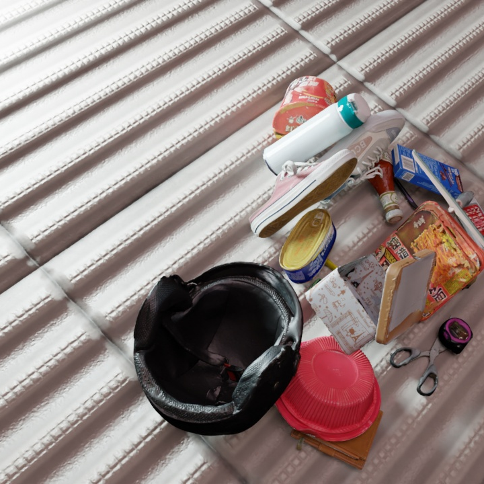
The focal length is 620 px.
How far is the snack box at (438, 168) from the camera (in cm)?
128.0
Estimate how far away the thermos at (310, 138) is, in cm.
120.2
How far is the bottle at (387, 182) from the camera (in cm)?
126.9
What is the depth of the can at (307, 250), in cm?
115.1
